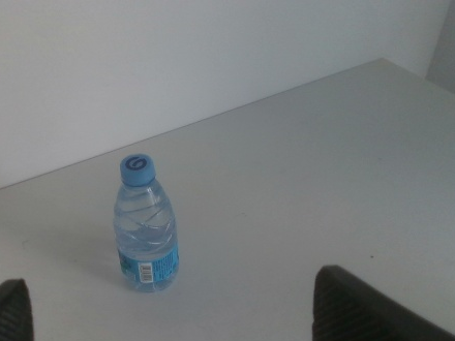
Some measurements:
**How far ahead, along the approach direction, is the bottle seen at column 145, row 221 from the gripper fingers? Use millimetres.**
305mm

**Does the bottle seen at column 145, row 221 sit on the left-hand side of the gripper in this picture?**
yep

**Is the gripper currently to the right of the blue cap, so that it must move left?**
yep

